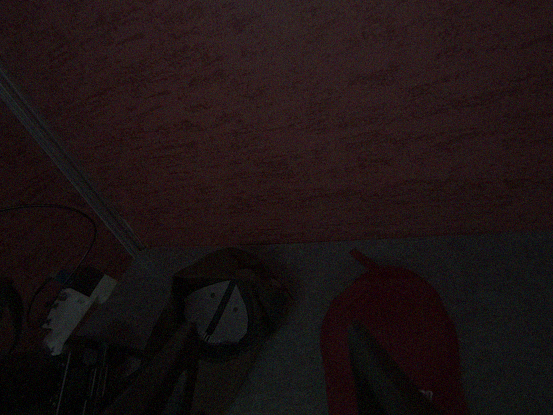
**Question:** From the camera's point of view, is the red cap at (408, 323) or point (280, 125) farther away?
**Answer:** Point (280, 125).

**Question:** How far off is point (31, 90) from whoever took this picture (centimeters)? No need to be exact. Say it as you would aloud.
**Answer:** Fifty-one centimetres.

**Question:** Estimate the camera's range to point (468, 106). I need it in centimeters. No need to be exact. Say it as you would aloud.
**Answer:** Thirty-five centimetres.

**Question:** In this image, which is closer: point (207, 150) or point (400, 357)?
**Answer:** Point (400, 357).

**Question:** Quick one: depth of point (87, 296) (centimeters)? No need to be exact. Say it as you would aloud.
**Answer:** Twenty-eight centimetres.

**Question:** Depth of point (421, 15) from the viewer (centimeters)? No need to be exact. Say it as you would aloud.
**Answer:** Thirty centimetres.

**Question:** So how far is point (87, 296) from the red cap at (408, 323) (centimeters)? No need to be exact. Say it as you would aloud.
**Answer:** Thirty-nine centimetres.

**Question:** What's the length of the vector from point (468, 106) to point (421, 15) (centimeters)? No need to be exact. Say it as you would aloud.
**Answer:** Fourteen centimetres.

